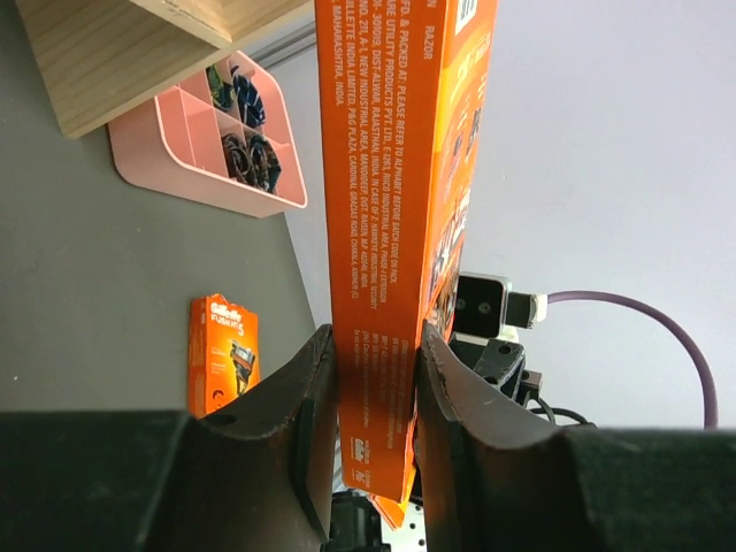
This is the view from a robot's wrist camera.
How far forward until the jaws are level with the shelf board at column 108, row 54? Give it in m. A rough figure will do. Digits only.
0.34
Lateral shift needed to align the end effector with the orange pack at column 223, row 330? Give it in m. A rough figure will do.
left: 0.19
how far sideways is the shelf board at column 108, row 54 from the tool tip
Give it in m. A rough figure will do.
left: 0.25
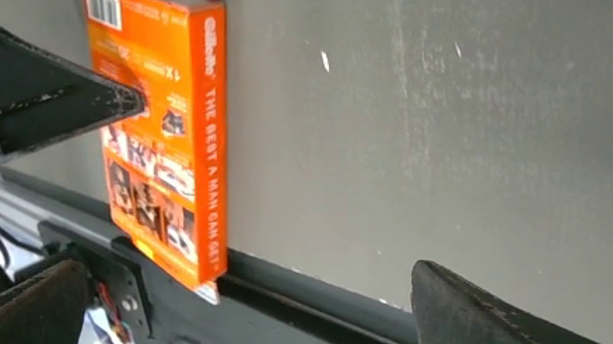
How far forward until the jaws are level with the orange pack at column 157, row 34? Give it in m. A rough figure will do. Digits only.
0.16
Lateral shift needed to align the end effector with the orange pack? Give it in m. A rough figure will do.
left: 0.05
